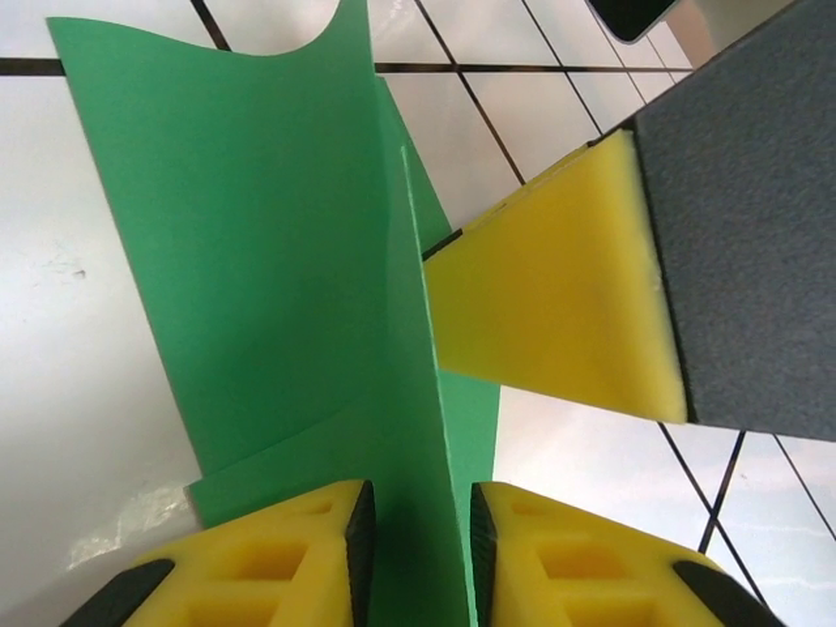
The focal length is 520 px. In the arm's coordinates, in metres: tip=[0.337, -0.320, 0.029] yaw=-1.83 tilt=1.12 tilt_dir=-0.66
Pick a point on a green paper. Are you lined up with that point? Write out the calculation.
Green paper: at (268, 188)
Where the gripper would land if lowered vertically: (423, 504)
Error right in the image ≈ -0.033 m
Error up in the image ≈ 0.071 m
Image right, in the arm's axes = (cos(yaw), sin(yaw)) = (cos(-1.83), sin(-1.83)) = (-0.256, -0.967)
Image up, in the arm's axes = (-sin(yaw), cos(yaw)) = (0.967, -0.256)
Move = error right · image right + error up · image up = -0.033 · (-0.256, -0.967) + 0.071 · (0.967, -0.256) = (0.077, 0.014) m
Goal = tip + move = (0.337, -0.320) + (0.077, 0.014) = (0.414, -0.306) m
Distance to move = √(0.077² + 0.014²) = 0.078 m
Lined up (within 0.02 m)? 0.078 ≥ 0.02, so no
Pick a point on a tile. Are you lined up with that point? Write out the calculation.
Tile: at (538, 116)
Where the gripper would land if lowered vertically: (423, 504)
Error right in the image ≈ 0.078 m
Error up in the image ≈ 0.176 m
Image right, in the arm's axes = (cos(yaw), sin(yaw)) = (cos(-1.83), sin(-1.83)) = (-0.256, -0.967)
Image up, in the arm's axes = (-sin(yaw), cos(yaw)) = (0.967, -0.256)
Move = error right · image right + error up · image up = 0.078 · (-0.256, -0.967) + 0.176 · (0.967, -0.256) = (0.150, -0.120) m
Goal = tip + move = (0.337, -0.320) + (0.150, -0.120) = (0.487, -0.440) m
Distance to move = √(0.150² + (-0.120)²) = 0.192 m
Lined up (within 0.02 m)? 0.192 ≥ 0.02, so no
